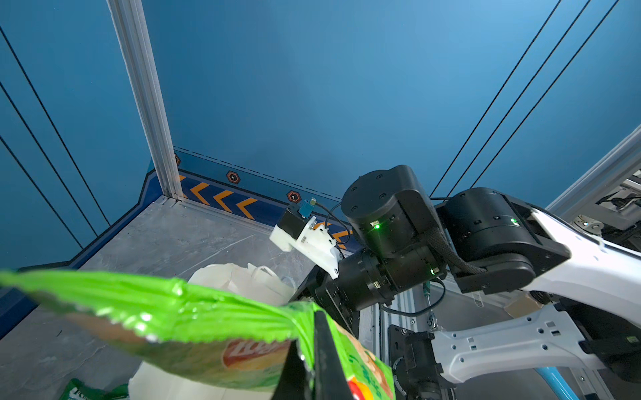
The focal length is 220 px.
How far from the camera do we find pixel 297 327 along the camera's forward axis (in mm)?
75

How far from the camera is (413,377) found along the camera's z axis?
40.1 cm

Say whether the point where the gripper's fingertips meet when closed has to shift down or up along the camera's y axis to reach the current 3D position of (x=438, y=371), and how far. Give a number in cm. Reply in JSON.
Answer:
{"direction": "down", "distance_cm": 22.6}

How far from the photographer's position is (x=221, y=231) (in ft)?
2.201

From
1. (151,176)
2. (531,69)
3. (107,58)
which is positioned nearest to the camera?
(531,69)

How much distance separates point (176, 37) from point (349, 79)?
1.276ft

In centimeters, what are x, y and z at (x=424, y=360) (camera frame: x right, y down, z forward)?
(20.0, 27.4, 40.0)

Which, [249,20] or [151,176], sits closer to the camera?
[249,20]

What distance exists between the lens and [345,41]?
432mm

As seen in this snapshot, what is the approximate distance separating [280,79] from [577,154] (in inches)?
25.48

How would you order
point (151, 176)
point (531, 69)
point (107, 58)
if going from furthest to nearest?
point (151, 176) > point (107, 58) > point (531, 69)

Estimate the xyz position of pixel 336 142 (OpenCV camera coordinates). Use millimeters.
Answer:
(59, -124, 556)

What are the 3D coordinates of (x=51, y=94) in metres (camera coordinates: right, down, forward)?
(-0.471, -0.171, 0.404)

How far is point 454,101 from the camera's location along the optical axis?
45.6 cm

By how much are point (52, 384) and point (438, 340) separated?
0.677 metres

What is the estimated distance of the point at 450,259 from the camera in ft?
0.648

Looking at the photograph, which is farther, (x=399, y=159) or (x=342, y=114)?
(x=399, y=159)

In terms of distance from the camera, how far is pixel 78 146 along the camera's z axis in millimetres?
470

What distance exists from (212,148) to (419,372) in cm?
68.4

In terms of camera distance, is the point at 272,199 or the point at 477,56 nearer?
the point at 477,56

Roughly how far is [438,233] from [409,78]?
36.5 cm

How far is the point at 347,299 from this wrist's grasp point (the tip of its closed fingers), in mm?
173

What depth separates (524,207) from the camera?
226 millimetres

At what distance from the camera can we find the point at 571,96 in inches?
16.36

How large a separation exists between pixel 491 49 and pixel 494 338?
45.5 cm

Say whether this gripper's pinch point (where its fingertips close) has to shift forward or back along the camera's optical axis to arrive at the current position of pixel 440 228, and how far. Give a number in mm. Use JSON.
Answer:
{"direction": "forward", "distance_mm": 109}

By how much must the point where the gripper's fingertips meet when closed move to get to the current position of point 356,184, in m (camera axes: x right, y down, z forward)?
(0.046, -0.062, 0.136)
